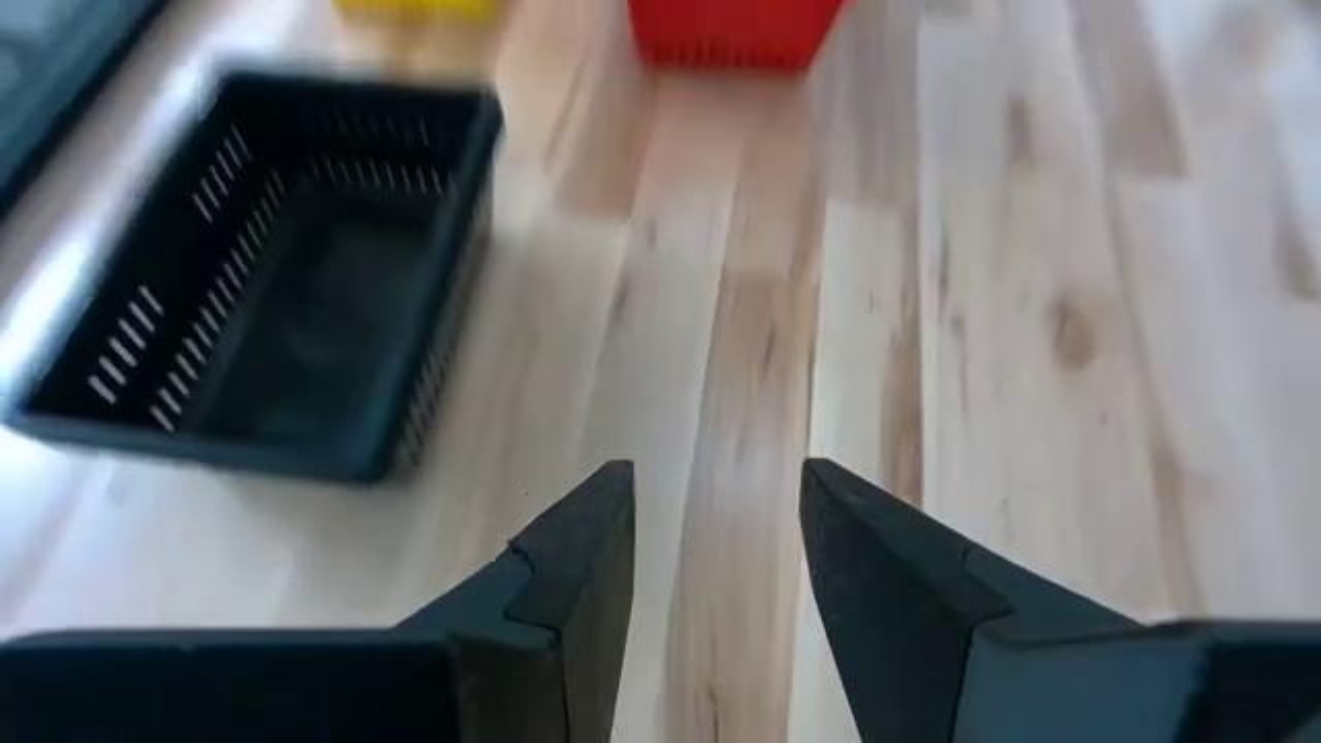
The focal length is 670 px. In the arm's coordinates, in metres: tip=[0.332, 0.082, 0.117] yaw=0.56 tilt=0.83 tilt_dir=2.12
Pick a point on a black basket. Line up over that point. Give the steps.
Black basket: at (250, 358)
Spot straight below the gripper: (692, 616)
Gap right in the image ≈ -0.176 m
Gap up in the image ≈ 0.097 m
Image right, in the arm's axes = (cos(yaw), sin(yaw)) = (cos(0.56), sin(0.56)) = (0.847, 0.531)
Image up, in the arm's axes = (-sin(yaw), cos(yaw)) = (-0.531, 0.847)
Move = gap right × image right + gap up × image up = -0.176 × (0.847, 0.531) + 0.097 × (-0.531, 0.847) = (-0.201, -0.011) m
Target = tip + move = (0.332, 0.082) + (-0.201, -0.011) = (0.131, 0.071) m
Length of the move = √((-0.201)² + (-0.011)²) = 0.201 m
Lined up to begin with (within 0.02 m)? 0.201 ≥ 0.02, so no
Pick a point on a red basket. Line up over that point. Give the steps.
Red basket: at (764, 34)
Spot straight below the gripper: (692, 616)
Gap right in the image ≈ 0.039 m
Gap up in the image ≈ 0.266 m
Image right, in the arm's axes = (cos(yaw), sin(yaw)) = (cos(0.56), sin(0.56)) = (0.847, 0.531)
Image up, in the arm's axes = (-sin(yaw), cos(yaw)) = (-0.531, 0.847)
Move = gap right × image right + gap up × image up = 0.039 × (0.847, 0.531) + 0.266 × (-0.531, 0.847) = (-0.108, 0.246) m
Target = tip + move = (0.332, 0.082) + (-0.108, 0.246) = (0.224, 0.328) m
Length of the move = √((-0.108)² + 0.246²) = 0.269 m
Lined up to begin with (within 0.02 m)? 0.269 ≥ 0.02, so no
